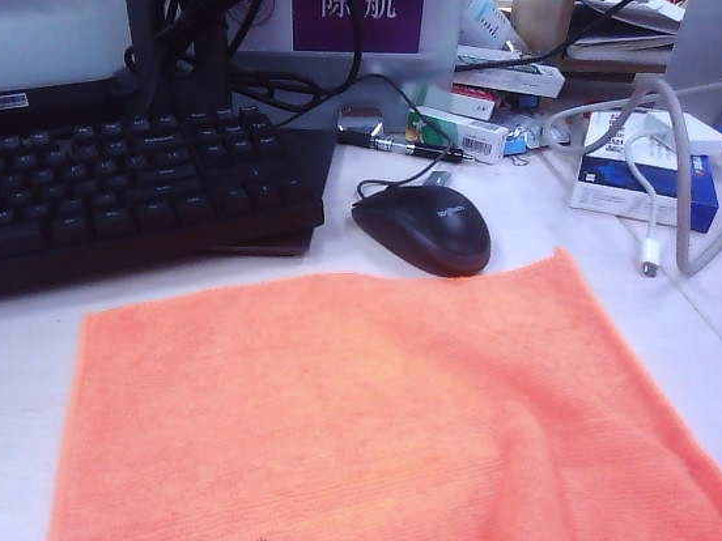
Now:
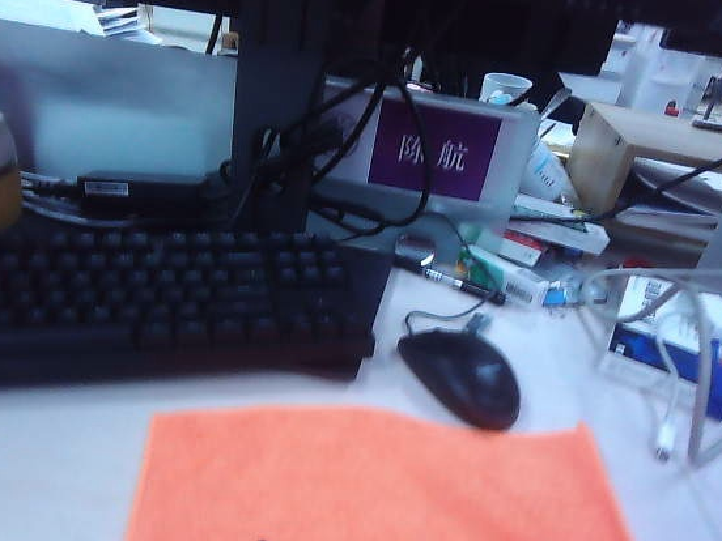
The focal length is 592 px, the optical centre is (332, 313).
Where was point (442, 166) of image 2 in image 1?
[372, 16]
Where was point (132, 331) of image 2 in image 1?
[42, 227]
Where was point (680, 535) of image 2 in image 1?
[680, 338]
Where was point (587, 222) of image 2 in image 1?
[539, 63]
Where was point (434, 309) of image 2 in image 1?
[388, 175]
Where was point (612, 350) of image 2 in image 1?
[582, 181]
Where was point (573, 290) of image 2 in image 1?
[534, 135]
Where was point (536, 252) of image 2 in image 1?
[490, 104]
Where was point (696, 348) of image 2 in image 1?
[671, 164]
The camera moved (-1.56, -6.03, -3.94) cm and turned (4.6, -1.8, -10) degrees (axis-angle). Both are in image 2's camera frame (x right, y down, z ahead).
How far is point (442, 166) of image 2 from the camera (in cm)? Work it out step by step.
Match in image 1: (372, 16)
Lens distortion: small
Without the rotation = (372, 16) rotated by (-4.6, 1.8, 10) degrees = (434, 85)
Shift in y = 85 - 166 = -81 px
Pixels from centre = 85 - 313 = -228 px
Depth = (focal length * move down - pixels from centre * move ahead) / shift = (592 * (-6.03) - (-228) * (-3.94)) / (-81) = (-3569.76 - 898.32) / (-81) = -4468.08 / (-81) = 55.2 cm
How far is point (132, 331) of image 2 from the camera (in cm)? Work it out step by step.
Match in image 1: (42, 227)
Lens distortion: small
Without the rotation = (42, 227) rotated by (-4.6, 1.8, 10) degrees = (82, 230)
Shift in y = 230 - 331 = -101 px
Pixels from centre = 230 - 313 = -83 px
Depth = (focal length * move down - pixels from centre * move ahead) / shift = (592 * (-6.03) - (-83) * (-3.94)) / (-101) = (-3569.76 - 327.02) / (-101) = -3896.78 / (-101) = 38.6 cm
